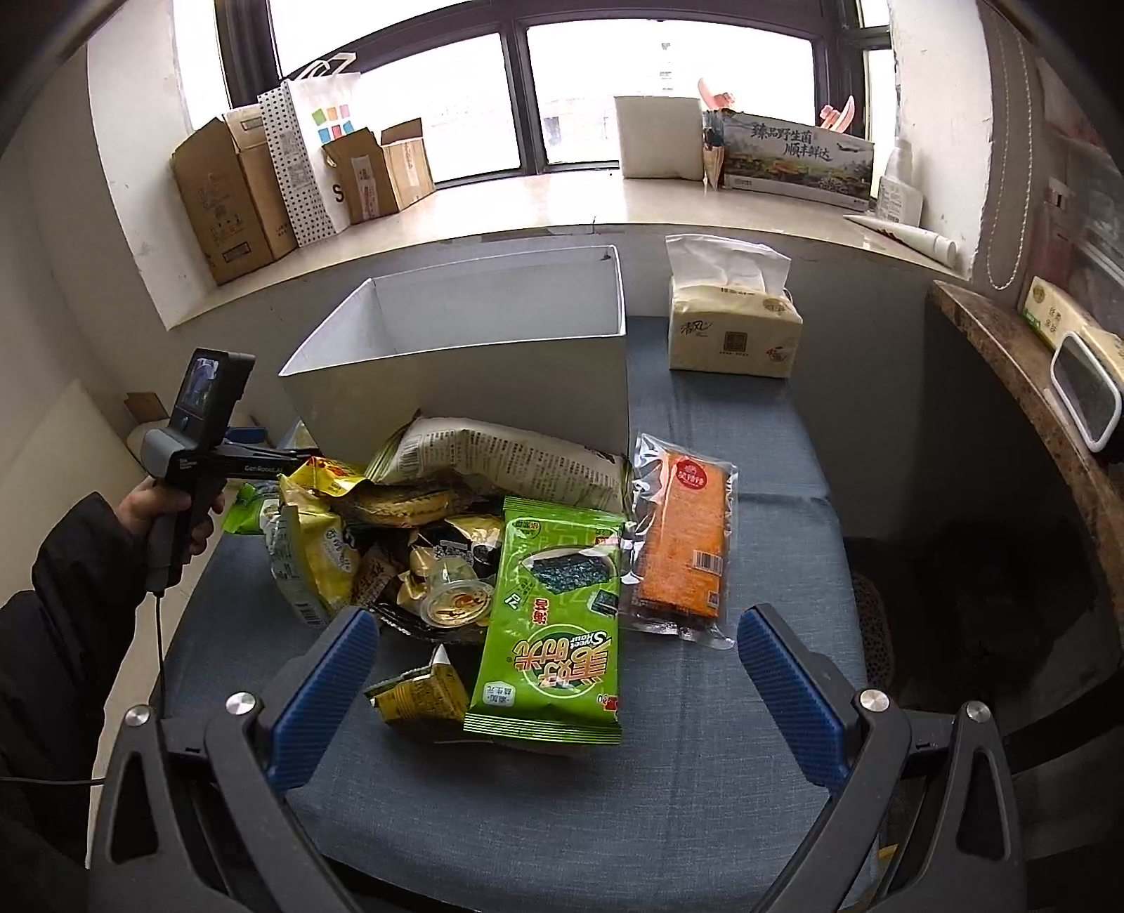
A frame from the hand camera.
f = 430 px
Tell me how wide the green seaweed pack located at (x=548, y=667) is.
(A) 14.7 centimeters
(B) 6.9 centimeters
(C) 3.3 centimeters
B
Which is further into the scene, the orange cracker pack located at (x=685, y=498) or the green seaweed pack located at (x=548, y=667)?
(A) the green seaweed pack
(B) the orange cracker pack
B
